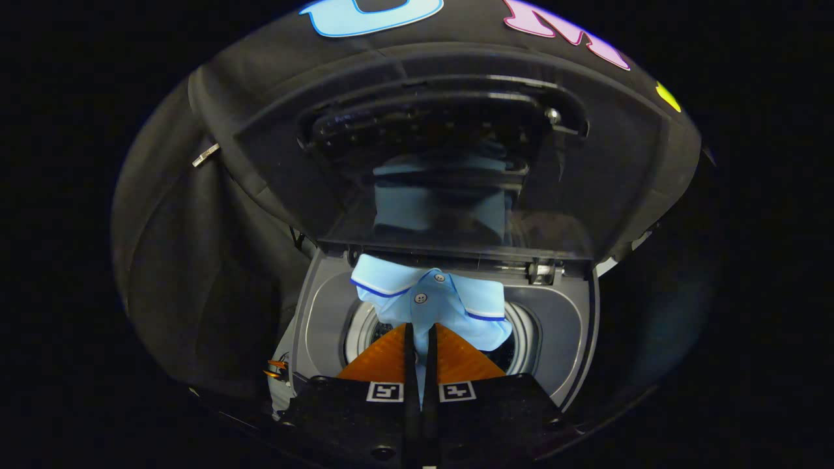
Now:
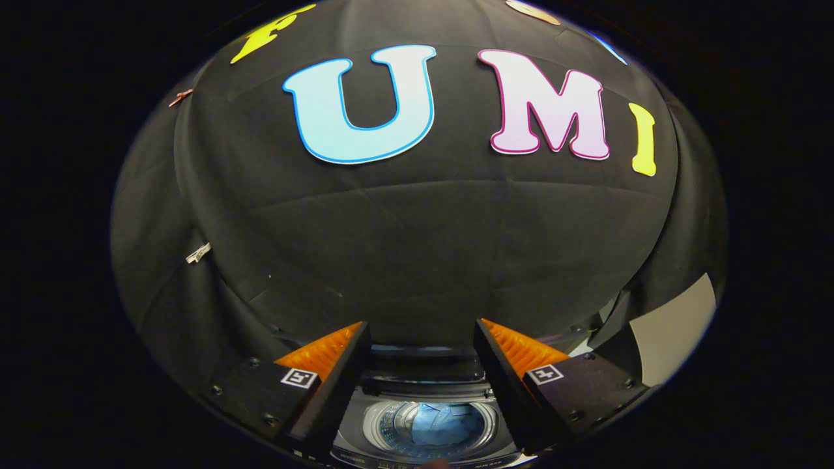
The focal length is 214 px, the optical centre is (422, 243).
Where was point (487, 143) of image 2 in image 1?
[500, 21]
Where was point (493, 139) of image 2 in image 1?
[506, 20]
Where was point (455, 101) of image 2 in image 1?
out of view
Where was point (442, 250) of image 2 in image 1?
hidden
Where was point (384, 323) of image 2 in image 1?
hidden
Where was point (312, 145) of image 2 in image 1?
[323, 29]
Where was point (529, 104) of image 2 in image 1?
out of view
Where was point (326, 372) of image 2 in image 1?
on the gripper
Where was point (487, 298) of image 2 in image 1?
hidden
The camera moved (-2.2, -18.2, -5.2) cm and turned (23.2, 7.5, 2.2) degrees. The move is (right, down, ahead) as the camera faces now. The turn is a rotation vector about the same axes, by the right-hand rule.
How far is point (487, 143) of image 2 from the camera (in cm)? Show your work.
Same point in image 1: (500, 21)
Lens distortion: too large to triangulate
Depth ~ 37.0 cm
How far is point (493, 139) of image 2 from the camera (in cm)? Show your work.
Same point in image 1: (506, 20)
Lens distortion: too large to triangulate
Depth ~ 36.4 cm
